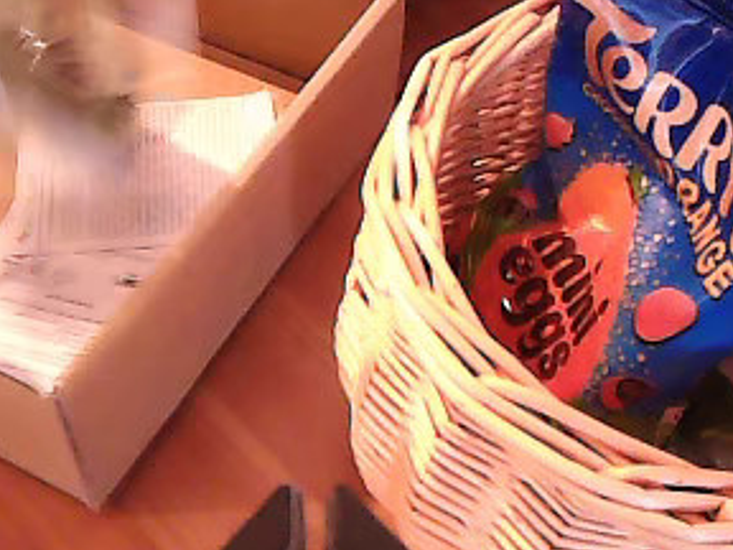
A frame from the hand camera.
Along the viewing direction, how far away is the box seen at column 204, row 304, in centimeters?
That's 35.8 centimeters.
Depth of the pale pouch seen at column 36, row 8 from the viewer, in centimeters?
The camera is 47.2 centimeters from the pale pouch seen at column 36, row 8.
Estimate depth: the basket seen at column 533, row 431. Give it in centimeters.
Looks like 24.8 centimeters.
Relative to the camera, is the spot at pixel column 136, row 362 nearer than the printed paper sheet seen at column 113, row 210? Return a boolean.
true
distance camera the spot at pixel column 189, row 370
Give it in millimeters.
It's roughly 373 millimeters from the lens.
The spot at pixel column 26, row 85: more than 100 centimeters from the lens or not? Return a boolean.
false
